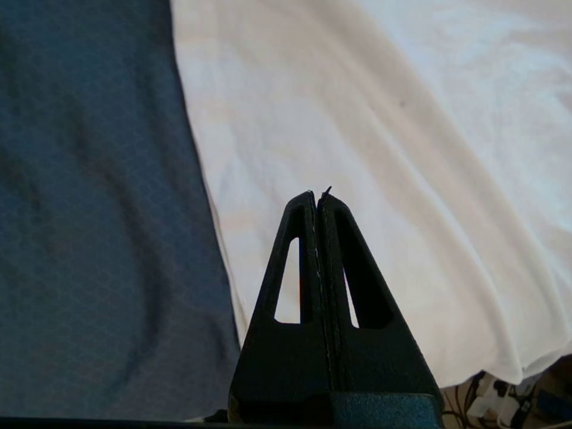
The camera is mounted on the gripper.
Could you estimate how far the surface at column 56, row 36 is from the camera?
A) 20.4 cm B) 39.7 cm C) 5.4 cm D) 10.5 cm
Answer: A)
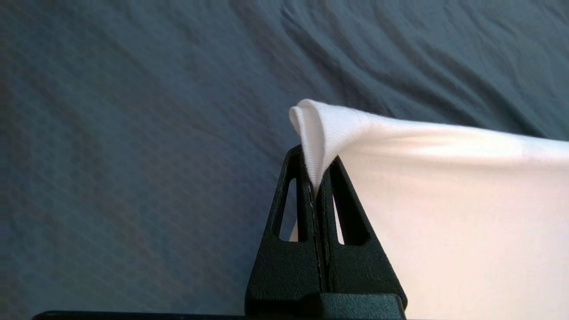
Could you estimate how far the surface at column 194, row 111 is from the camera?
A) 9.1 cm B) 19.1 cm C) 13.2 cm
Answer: B)
